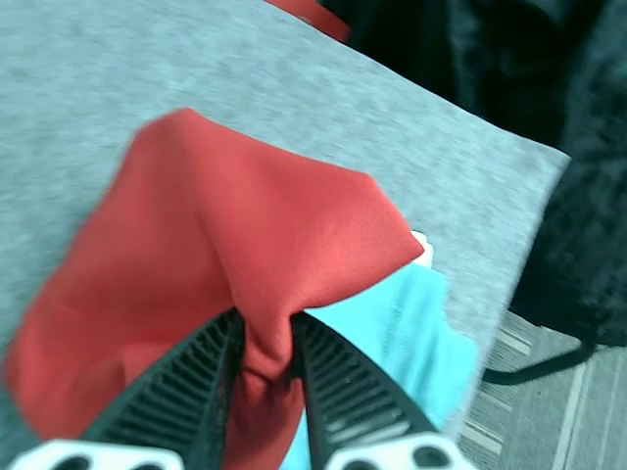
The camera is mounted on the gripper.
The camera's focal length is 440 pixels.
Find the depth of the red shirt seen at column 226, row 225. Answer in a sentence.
The red shirt seen at column 226, row 225 sits 12.6 cm from the camera.
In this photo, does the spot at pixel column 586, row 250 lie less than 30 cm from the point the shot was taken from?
No
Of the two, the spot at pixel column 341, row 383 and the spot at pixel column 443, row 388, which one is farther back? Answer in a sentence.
Comparing the spot at pixel column 341, row 383 with the spot at pixel column 443, row 388, the object at greater depth is the spot at pixel column 443, row 388.
